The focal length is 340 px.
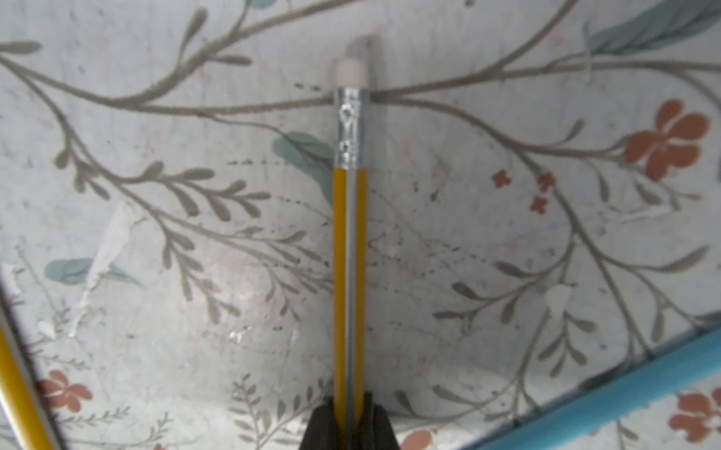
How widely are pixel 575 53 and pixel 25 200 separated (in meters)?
0.12

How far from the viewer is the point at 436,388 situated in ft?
0.31

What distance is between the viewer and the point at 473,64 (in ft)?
0.23

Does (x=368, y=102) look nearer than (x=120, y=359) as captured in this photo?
Yes

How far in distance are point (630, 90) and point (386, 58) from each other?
51 millimetres

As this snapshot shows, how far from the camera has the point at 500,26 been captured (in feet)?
0.22

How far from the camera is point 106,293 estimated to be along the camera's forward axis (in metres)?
0.09

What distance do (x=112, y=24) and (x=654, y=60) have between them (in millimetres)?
109

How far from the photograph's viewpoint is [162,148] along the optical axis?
0.08m

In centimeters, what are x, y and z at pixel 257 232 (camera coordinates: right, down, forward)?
(-2.5, 0.2, 8.1)

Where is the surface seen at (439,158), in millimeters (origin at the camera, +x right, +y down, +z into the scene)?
(17, -14, 76)

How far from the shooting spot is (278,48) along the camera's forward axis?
0.07 m

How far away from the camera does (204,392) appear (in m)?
0.10

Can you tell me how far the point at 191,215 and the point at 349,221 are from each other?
0.04 m

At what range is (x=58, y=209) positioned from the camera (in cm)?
8.0

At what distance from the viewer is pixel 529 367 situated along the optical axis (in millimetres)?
92

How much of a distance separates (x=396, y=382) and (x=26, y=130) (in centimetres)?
10.5

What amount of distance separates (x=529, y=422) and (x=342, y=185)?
0.270 ft

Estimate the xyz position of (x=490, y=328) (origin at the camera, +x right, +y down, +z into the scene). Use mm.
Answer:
(33, 25, 88)
